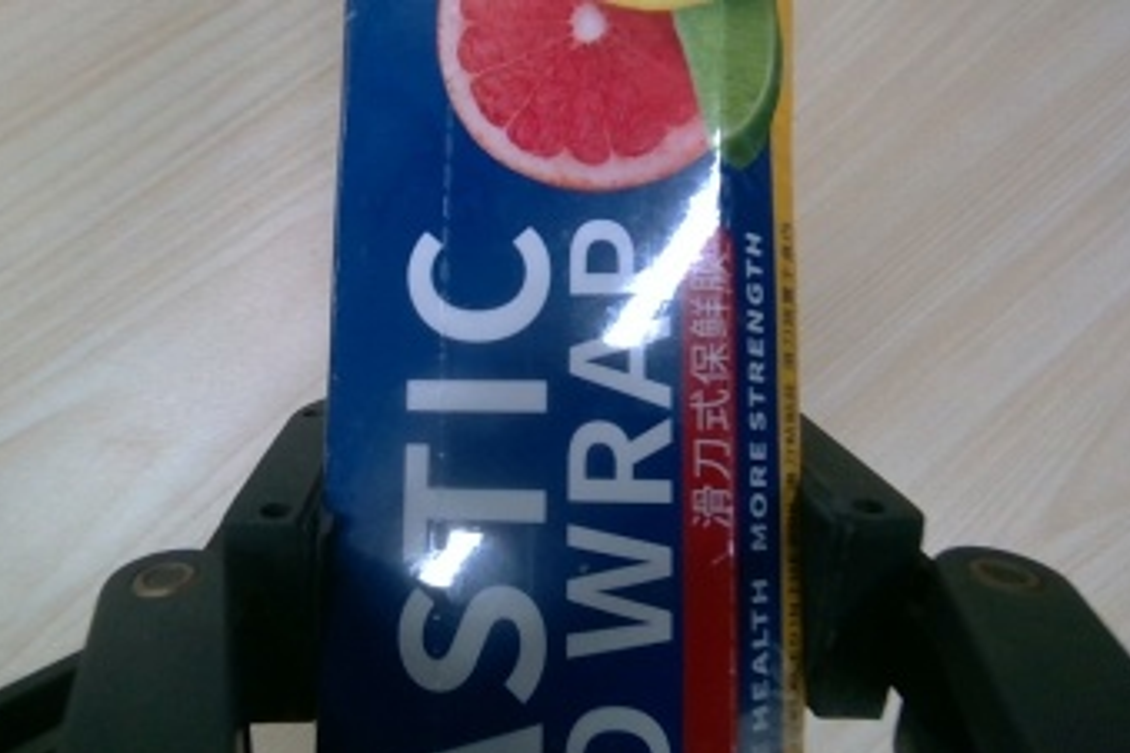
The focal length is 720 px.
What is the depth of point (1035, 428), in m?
0.200
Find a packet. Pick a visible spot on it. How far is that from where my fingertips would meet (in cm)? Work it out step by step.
Where the fingertips would meet: at (535, 441), depth: about 11.2 cm
Packet: at (561, 631), depth: about 7.2 cm
Ahead = object depth - fingertip depth = 7.2 - 11.2 = -4.0 cm
Right of the fingertips: about -0.1 cm
Down from the fingertips: about 1.7 cm
Distance = sqrt(ahead^2 + right^2 + down^2) = sqrt((-4.0)^2 + (-0.1)^2 + 1.7^2) = 4.3 cm
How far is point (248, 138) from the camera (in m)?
0.177
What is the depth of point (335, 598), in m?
0.075
